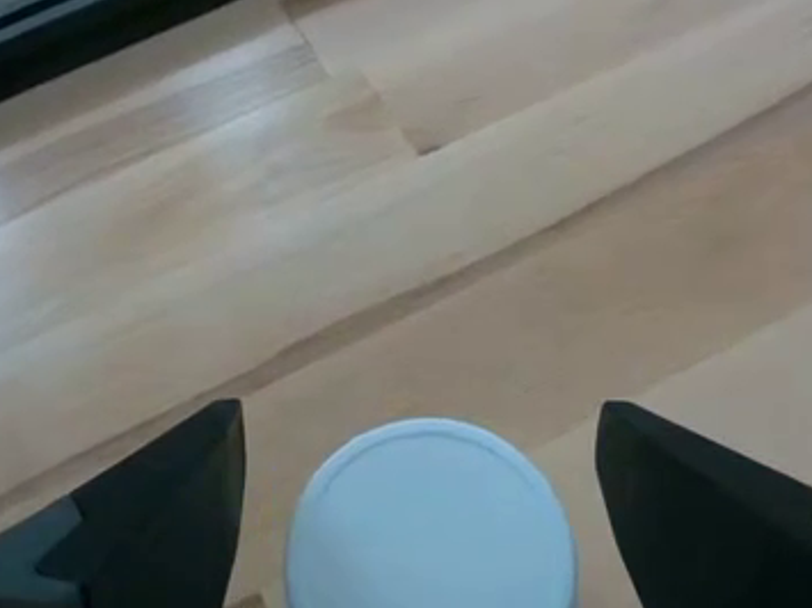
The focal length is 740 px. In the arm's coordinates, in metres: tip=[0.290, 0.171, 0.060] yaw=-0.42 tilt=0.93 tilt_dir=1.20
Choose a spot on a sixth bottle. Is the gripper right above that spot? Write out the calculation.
Sixth bottle: at (431, 563)
Spot straight below the gripper: (425, 434)
Gap right in the picture ≈ 0.000 m
Gap up in the picture ≈ -0.022 m
Picture right, in the arm's axes = (cos(yaw), sin(yaw)) = (cos(-0.42), sin(-0.42)) = (0.913, -0.408)
Picture up, in the arm's axes = (-sin(yaw), cos(yaw)) = (0.408, 0.913)
Move = gap right · picture right + gap up · picture up = 0.000 · (0.913, -0.408) + (-0.022) · (0.408, 0.913) = (-0.009, -0.020) m
Goal = tip + move = (0.290, 0.171) + (-0.009, -0.020) = (0.281, 0.151) m
Distance to move = √((-0.009)² + (-0.020)²) = 0.022 m
Lined up (within 0.02 m)? 0.022 ≥ 0.02, so no
